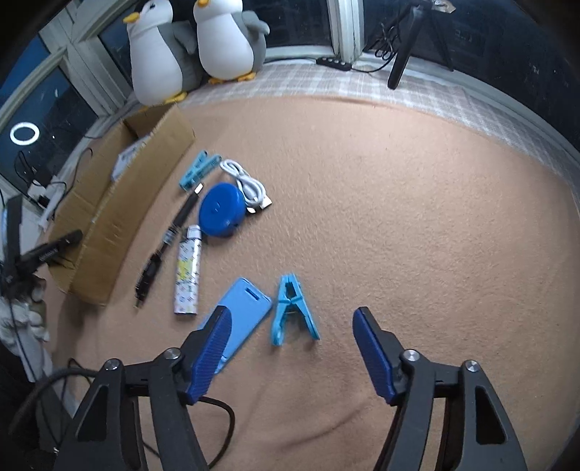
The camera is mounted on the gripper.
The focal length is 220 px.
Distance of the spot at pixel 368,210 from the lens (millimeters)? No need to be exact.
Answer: 184
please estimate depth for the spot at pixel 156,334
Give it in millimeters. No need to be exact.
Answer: 174
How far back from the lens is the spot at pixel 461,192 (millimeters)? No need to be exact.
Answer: 175
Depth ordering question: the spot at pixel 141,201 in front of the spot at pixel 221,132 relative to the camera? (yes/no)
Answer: Yes.
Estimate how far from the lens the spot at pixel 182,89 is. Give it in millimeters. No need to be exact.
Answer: 334
